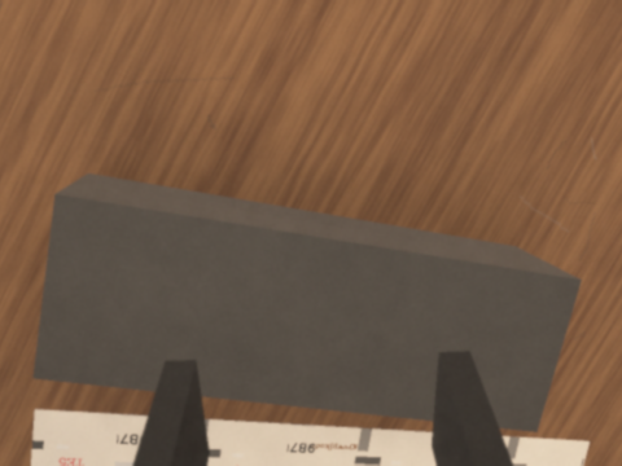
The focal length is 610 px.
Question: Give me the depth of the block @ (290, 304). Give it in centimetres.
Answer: 16.9

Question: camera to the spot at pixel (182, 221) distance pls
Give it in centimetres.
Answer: 16.0

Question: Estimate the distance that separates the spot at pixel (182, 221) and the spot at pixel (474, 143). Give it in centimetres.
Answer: 10.7

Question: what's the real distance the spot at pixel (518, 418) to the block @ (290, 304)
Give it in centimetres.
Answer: 8.2

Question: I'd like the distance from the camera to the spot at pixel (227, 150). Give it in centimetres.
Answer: 19.9

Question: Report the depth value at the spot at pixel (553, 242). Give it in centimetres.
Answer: 22.4

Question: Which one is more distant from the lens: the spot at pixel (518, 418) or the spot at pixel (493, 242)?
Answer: spot at pixel (493, 242)

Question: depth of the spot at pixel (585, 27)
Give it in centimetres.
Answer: 20.8

